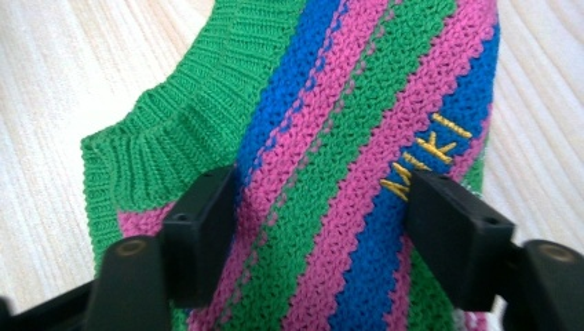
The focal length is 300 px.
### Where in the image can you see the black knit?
not in the image

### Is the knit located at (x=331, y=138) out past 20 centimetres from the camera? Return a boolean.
false

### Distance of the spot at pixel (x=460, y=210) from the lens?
6.3 centimetres

